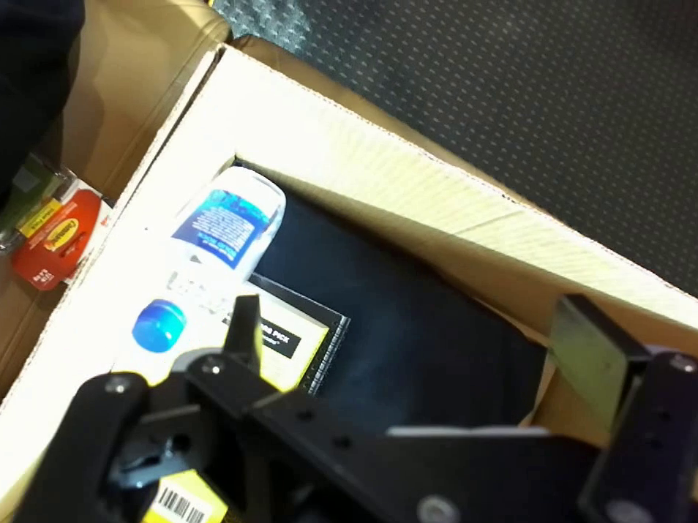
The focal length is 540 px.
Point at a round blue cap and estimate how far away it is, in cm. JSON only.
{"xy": [161, 320], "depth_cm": 33.2}
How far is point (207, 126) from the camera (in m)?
0.337
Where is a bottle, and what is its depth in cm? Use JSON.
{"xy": [229, 222], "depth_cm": 38.6}
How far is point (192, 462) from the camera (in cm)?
11.6
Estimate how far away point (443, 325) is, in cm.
49.0
